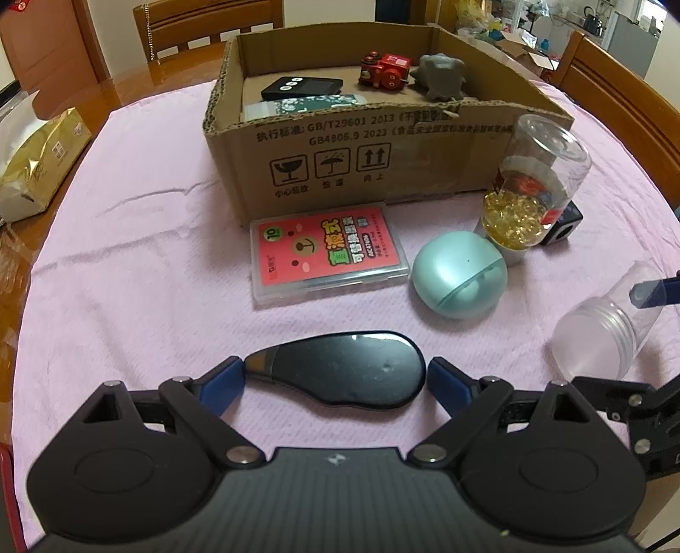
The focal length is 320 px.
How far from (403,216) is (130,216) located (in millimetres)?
205

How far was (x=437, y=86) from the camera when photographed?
24.0 cm

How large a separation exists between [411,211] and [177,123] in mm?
259

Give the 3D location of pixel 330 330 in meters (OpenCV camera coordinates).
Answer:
(-0.003, 0.023, 0.162)

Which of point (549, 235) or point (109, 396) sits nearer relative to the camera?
point (109, 396)

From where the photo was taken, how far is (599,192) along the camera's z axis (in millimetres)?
230

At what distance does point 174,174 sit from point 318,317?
177mm

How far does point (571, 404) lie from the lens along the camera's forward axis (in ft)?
0.23

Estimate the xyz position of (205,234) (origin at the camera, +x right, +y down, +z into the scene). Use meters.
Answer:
(-0.086, -0.034, 0.194)

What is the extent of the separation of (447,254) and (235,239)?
12.8 centimetres

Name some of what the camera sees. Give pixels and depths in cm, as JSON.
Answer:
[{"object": "green case", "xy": [461, 277], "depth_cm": 15.5}, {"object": "cardboard box", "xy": [383, 158], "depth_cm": 16.9}, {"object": "table", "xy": [128, 221], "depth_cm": 20.2}]

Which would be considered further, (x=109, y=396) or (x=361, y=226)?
(x=361, y=226)

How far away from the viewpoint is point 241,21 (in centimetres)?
55.9

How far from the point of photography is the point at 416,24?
105.40 inches

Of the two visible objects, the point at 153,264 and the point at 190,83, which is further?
the point at 190,83

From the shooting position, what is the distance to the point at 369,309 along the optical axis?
16.8 centimetres

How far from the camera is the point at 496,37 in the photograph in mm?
2126

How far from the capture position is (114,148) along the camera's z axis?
259mm
